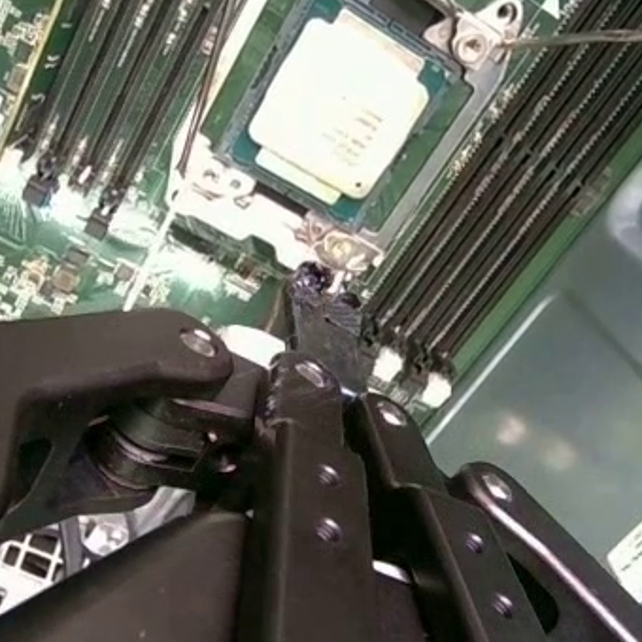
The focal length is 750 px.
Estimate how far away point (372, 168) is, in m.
0.226
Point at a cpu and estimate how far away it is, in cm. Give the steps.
Location: (340, 102)
Edge pixels: (300, 172), (385, 35)
Apparent size = sqrt((385 - 300)^2 + (172 - 35)^2) = 161 px
Real size ≈ 4.4 cm
Distance from the camera = focal length * real size / apparent size = 750 * 4.4 / 161 = 20.5 cm
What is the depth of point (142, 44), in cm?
21.4
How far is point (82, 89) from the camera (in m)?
0.219
